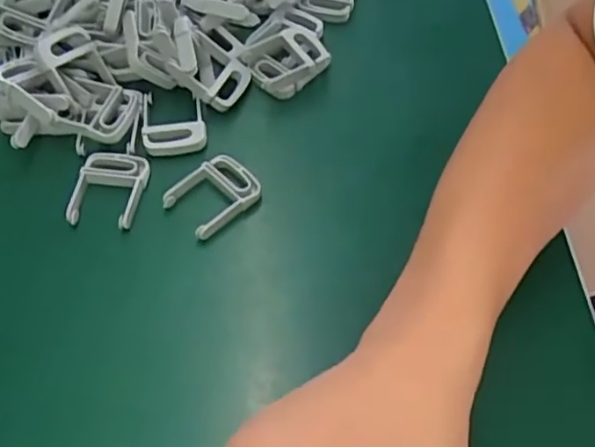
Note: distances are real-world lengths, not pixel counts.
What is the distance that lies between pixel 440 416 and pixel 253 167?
0.20 meters

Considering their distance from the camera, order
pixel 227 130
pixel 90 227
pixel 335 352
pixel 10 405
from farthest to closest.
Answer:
1. pixel 227 130
2. pixel 90 227
3. pixel 335 352
4. pixel 10 405

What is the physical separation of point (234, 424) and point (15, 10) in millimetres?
302

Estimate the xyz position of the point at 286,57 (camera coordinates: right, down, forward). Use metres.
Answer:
(-0.007, -0.112, 0.426)

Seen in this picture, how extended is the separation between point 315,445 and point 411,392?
0.04m

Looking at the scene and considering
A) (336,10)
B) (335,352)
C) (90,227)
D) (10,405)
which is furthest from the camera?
(336,10)

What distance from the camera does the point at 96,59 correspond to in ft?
1.36

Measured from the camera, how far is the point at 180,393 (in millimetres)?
306

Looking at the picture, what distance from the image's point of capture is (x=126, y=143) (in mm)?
390

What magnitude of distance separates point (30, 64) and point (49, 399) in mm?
212

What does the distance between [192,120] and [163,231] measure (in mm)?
77

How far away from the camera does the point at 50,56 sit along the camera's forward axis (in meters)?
0.39

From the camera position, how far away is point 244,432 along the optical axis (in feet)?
0.76

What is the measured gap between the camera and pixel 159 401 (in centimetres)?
30.3

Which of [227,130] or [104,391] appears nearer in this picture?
[104,391]

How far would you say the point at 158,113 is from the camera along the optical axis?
41.7cm

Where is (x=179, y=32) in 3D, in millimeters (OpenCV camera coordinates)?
(-76, -122, 403)

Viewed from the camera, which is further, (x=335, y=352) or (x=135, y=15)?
(x=135, y=15)

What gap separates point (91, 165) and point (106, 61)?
0.08m

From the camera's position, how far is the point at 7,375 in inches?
11.94

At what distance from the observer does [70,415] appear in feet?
0.98

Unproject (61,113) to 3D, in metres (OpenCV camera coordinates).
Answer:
(-0.148, -0.069, 0.395)
